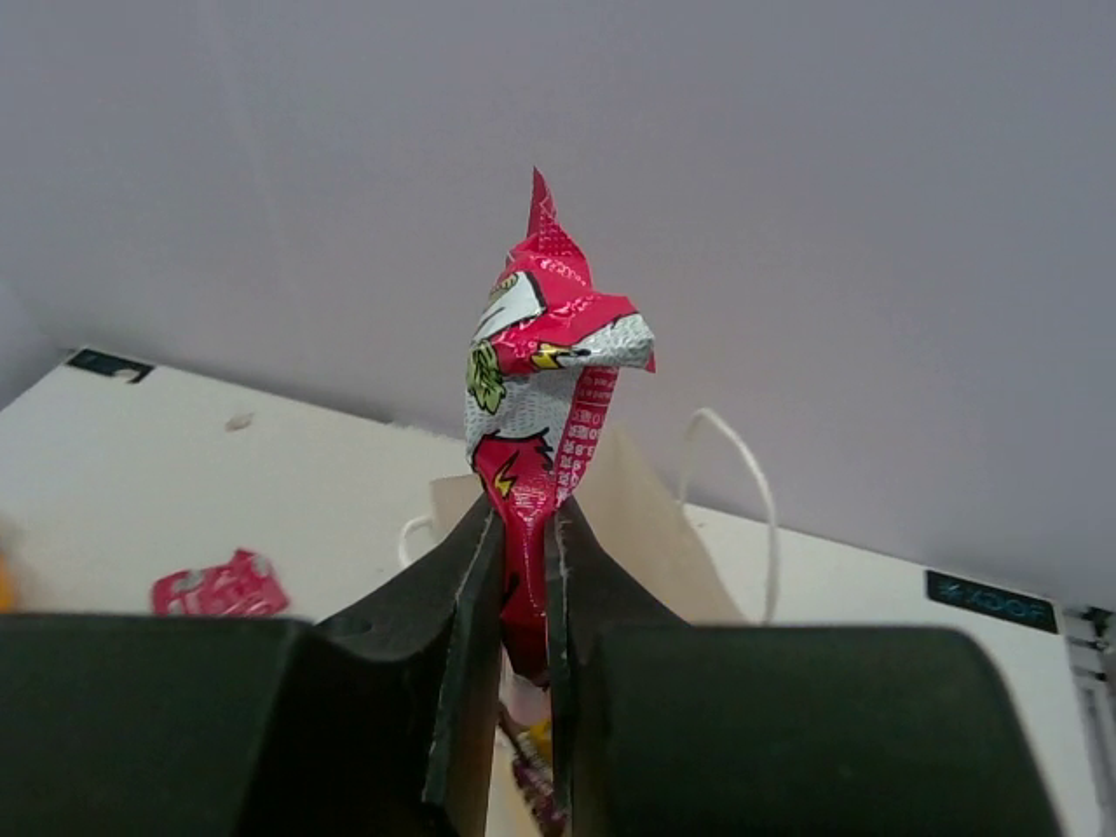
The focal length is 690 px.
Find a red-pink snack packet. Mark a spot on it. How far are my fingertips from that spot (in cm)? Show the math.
Where the fingertips would meet: pixel (529, 504), depth ≈ 14.9 cm
Red-pink snack packet: pixel (238, 588), depth ≈ 59.8 cm
Forward = object depth − fingertip depth = 59.8 − 14.9 = 44.9 cm
Right of the fingertips ≈ -27.6 cm
Down from the fingertips ≈ 12.4 cm
Distance = √(forward² + right² + down²) = √(44.9² + (-27.6)² + 12.4²) = 54.1 cm
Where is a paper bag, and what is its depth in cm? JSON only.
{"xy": [640, 527], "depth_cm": 39.1}
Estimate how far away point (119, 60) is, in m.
0.54
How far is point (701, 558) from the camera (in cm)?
32.7
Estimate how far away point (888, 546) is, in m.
0.64
